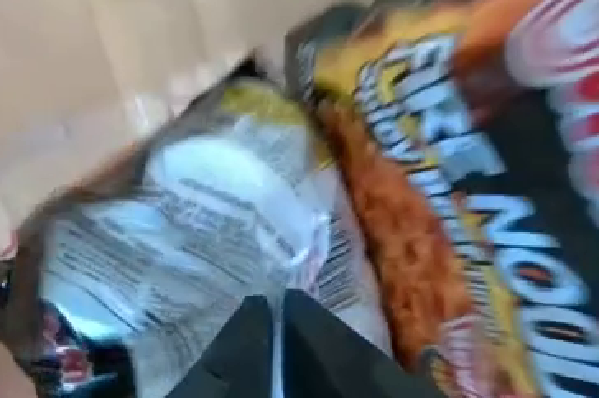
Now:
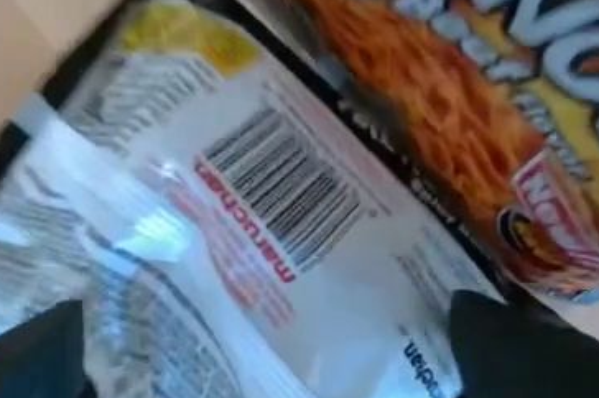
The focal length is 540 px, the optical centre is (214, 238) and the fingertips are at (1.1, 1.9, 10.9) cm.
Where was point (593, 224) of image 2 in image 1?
[489, 375]
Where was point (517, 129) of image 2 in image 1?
[461, 292]
